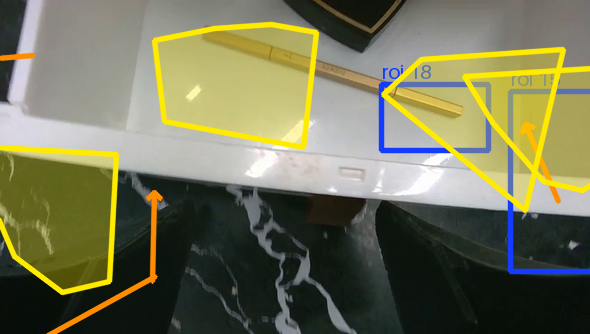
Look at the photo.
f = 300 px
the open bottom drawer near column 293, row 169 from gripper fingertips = 2.1 inches
